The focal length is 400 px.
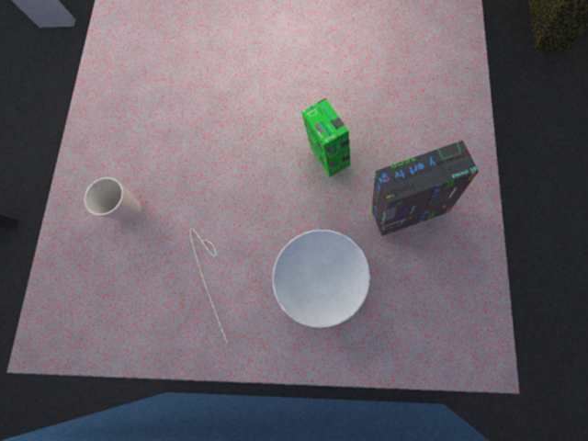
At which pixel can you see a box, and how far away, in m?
(327,137), 0.785 m

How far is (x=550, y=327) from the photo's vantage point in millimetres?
1500

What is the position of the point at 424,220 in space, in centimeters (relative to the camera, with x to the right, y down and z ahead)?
(29.3, -0.1, 86.6)

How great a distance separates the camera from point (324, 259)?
0.88 meters

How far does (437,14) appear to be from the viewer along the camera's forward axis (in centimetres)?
102.1

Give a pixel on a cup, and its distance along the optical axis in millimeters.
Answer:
(108,198), 971 millimeters

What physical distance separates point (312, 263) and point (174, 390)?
44.26 inches

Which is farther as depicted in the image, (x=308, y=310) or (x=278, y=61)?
(x=278, y=61)

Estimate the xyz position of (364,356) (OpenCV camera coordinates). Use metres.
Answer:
(0.147, 0.284, 0.816)

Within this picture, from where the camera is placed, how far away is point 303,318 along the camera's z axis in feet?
2.67

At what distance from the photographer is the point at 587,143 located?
66.03 inches

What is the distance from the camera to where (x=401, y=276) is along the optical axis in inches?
33.43

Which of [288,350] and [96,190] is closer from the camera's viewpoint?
[288,350]

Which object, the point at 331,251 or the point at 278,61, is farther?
the point at 278,61

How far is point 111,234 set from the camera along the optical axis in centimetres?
98.6

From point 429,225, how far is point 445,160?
9.43 inches

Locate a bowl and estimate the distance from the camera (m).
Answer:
(321, 278), 0.872 m

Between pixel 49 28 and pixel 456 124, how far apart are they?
238.9cm

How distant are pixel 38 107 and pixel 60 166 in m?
1.42

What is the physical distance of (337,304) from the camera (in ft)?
2.77
